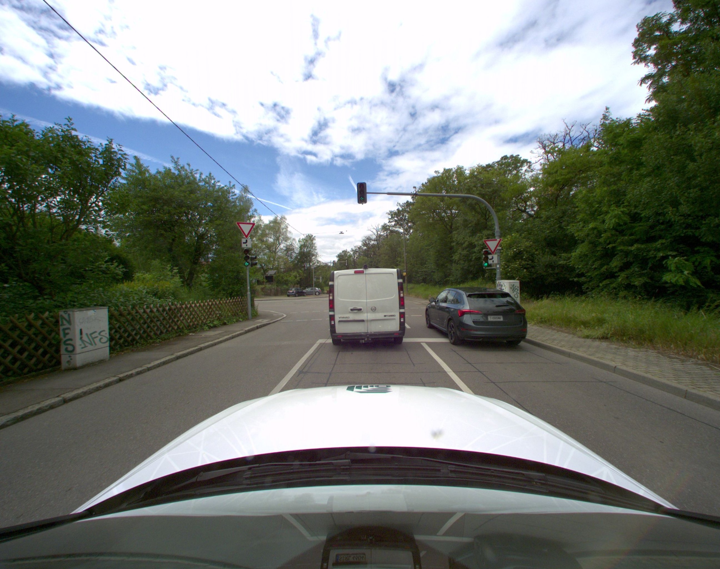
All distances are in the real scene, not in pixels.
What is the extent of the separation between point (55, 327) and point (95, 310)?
3.23ft

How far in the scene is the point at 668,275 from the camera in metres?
8.47

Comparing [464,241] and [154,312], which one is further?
[464,241]

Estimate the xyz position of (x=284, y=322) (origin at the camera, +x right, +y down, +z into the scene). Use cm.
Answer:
(-354, 175, 1186)

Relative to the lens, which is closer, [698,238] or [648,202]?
[698,238]

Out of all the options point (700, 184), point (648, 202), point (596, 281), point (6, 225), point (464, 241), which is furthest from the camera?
point (464, 241)

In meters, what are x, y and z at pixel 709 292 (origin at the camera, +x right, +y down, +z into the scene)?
(10.36, 0.29, 8.11)

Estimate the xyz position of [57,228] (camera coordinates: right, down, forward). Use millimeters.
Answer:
(-7648, -1332, 6704)

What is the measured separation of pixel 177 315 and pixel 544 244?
1834 cm

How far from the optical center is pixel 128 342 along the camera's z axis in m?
6.73

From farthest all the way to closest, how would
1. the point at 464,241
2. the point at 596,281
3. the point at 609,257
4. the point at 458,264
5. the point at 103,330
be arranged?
the point at 458,264 → the point at 464,241 → the point at 596,281 → the point at 609,257 → the point at 103,330

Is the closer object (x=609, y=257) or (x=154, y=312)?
(x=154, y=312)

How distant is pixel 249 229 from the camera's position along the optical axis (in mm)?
12536

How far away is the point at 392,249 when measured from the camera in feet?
211

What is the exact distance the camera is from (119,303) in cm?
701

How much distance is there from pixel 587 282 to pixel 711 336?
890cm

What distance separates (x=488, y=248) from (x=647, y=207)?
5.37m

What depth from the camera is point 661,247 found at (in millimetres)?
8984

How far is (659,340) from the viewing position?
538 centimetres

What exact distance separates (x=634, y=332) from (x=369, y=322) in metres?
5.79

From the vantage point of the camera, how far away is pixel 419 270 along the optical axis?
36866 mm

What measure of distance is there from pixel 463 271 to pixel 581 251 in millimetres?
13340

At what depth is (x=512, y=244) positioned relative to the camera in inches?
639
